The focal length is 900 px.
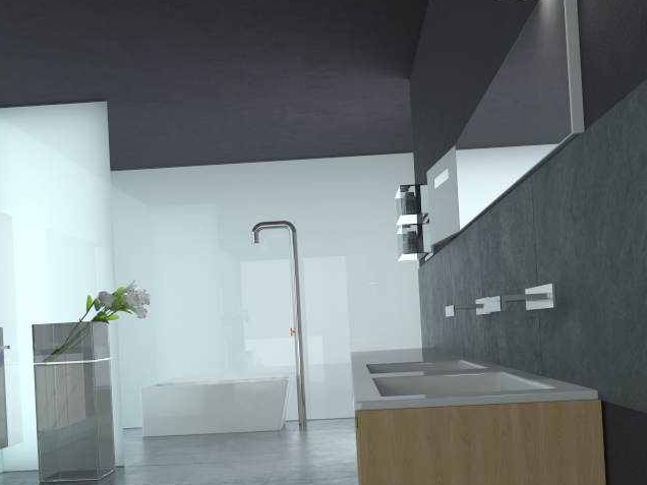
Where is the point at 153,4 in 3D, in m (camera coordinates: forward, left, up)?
(6.86, 1.27, 1.76)

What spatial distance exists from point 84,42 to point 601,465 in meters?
6.15

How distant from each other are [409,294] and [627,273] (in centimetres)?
1063

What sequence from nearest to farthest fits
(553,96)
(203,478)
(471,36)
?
(553,96) → (471,36) → (203,478)

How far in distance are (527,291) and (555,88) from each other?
0.93 metres

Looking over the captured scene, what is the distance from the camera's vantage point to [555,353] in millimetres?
3202

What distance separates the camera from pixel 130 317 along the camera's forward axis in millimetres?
13047

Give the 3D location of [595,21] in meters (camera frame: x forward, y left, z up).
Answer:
(2.65, -0.78, 0.63)

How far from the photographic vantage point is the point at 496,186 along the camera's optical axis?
4.18 metres

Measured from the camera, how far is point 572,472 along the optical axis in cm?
265

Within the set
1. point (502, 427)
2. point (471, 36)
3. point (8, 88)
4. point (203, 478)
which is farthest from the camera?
point (8, 88)

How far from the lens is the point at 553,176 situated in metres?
3.14

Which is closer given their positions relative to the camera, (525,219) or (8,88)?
(525,219)

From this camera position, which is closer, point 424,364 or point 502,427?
point 502,427

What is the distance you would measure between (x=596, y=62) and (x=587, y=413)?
1022 mm

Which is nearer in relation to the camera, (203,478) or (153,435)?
(203,478)

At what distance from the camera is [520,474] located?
2.66 m

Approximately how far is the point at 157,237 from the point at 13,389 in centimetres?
490

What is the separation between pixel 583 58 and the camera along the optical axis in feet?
9.16

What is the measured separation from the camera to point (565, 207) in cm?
300

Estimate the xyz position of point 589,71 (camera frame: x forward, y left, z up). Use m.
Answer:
(2.73, -0.79, 0.50)

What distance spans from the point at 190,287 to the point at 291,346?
1.70m

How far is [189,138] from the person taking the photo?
1148 cm
